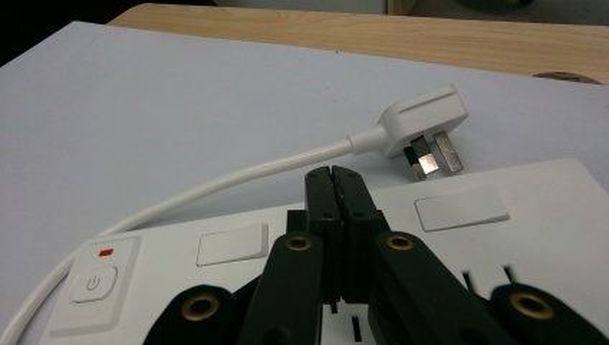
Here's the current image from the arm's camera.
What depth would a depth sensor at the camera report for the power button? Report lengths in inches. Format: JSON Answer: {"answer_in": 5.0}
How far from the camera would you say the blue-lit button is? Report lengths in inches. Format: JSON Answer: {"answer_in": null}
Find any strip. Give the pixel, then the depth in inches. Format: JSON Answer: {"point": [466, 237], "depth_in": 4.2}
